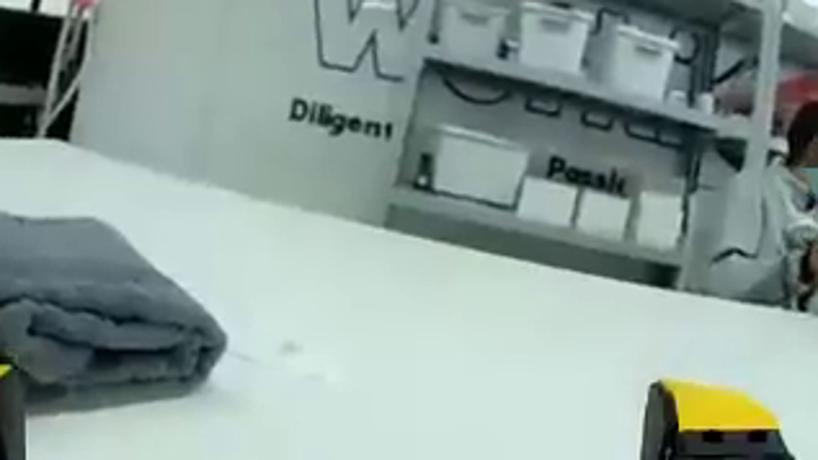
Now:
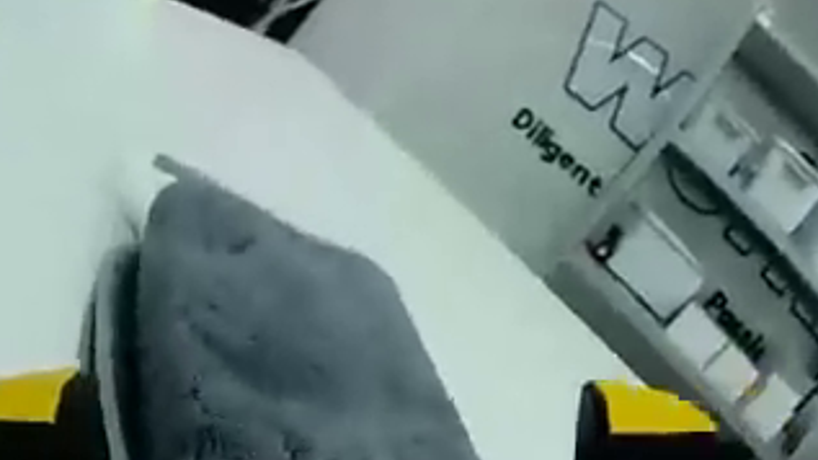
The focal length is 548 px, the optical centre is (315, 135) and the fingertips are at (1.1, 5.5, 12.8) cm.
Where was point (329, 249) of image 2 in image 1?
[45, 220]
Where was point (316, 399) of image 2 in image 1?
[18, 274]
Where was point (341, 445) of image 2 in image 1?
[32, 286]
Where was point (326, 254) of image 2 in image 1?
[41, 222]
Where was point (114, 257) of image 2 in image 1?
out of view
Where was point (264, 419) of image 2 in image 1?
out of view
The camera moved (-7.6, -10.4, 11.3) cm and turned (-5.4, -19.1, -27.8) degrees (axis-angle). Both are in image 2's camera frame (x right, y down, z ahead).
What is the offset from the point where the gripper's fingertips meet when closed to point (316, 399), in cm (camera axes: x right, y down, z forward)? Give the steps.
In image 1: (18, 274)
Lens distortion: too large to triangulate
Estimated depth ≈ 17.8 cm
Right of the camera ≈ 0.0 cm
Down from the camera ≈ 9.3 cm
From the fingertips = (right, down, depth) - fingertips = (0.0, 9.3, 17.8) - (1.1, 5.5, 12.8) = (-1.1, 3.8, 5.0) cm
Between the fingers? no
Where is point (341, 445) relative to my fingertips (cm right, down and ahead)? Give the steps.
In image 1: (32, 286)
Lens distortion: too large to triangulate
Estimated depth ≈ 15.8 cm
Right of the camera ≈ 0.9 cm
Down from the camera ≈ 10.1 cm
From the fingertips = (right, down, depth) - fingertips = (0.9, 10.1, 15.8) - (1.1, 5.5, 12.8) = (-0.2, 4.6, 3.0) cm
Between the fingers? no
